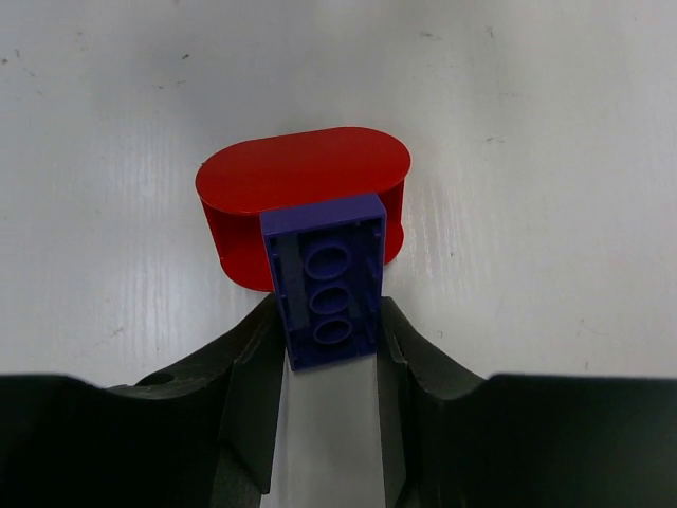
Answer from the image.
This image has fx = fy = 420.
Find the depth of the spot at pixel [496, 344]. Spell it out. Fifteen centimetres.
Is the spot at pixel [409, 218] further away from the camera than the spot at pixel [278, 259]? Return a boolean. True
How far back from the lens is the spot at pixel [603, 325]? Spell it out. Fifteen centimetres.
